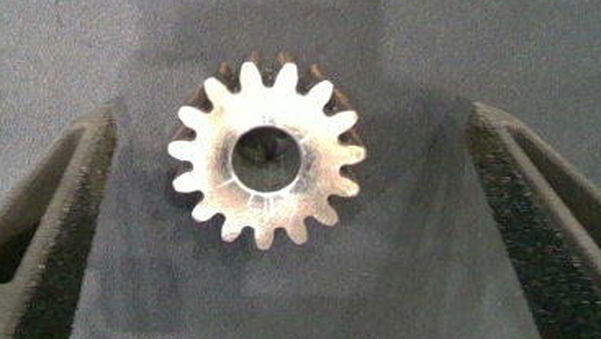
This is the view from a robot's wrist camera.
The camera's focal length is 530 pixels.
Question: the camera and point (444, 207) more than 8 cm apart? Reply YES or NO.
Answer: YES

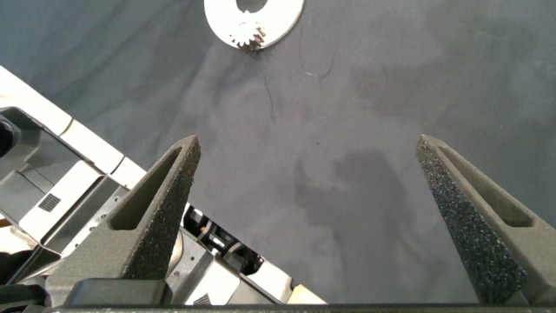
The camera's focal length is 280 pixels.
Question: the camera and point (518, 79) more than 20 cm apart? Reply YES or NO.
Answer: YES

